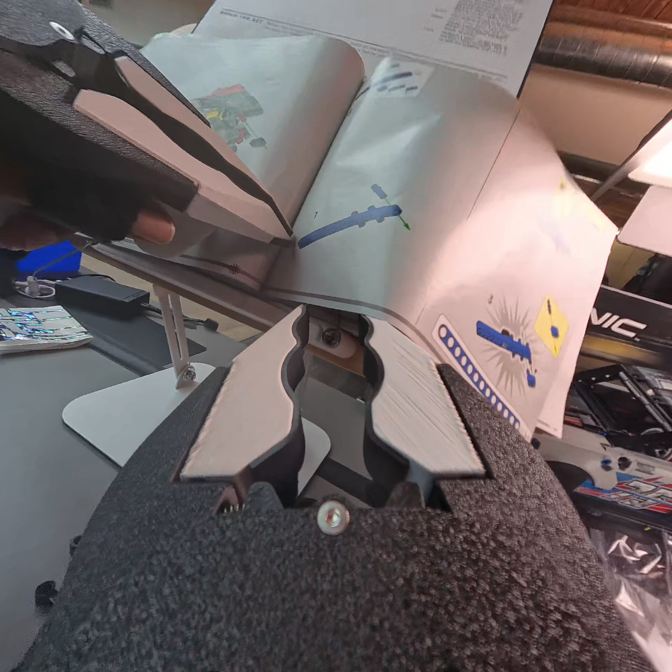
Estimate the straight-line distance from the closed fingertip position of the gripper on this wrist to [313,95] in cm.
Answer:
15.3

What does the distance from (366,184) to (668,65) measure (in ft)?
10.700

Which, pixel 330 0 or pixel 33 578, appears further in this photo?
pixel 330 0

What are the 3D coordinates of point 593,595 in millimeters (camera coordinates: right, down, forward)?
(42, 42, 46)

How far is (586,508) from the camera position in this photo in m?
0.287

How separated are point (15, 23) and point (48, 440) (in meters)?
0.267

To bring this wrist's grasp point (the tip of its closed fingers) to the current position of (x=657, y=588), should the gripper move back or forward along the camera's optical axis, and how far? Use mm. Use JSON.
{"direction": "forward", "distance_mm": 71}

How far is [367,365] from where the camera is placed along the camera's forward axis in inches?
4.18

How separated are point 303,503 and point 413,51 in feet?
1.219

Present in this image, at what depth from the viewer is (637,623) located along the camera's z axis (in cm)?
20.8

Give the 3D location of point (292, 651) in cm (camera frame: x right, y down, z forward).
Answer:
(-0.6, 4.2, 3.8)

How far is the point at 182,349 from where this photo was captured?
30.8 cm

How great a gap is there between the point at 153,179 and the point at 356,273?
0.313 feet

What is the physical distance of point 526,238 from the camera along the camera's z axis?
19.3 cm

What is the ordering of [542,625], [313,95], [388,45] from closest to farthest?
1. [542,625]
2. [313,95]
3. [388,45]

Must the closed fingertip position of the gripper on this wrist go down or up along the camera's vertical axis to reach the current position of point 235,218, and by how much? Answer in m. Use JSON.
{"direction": "up", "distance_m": 0.043}

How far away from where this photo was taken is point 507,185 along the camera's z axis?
183 millimetres

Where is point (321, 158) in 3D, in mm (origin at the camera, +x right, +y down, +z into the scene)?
(-10, -123, 195)

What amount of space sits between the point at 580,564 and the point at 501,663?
0.080ft

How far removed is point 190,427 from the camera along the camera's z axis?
7.3 centimetres

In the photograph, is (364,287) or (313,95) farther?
(313,95)

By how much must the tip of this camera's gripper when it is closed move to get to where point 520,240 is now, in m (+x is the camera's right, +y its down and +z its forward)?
(0.124, -0.050, 0.038)

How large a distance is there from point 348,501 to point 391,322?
0.200 meters

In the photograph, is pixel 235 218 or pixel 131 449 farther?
pixel 131 449

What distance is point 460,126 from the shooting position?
17.1cm

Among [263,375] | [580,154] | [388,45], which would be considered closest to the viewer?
[263,375]

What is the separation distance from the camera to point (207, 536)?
0.049m
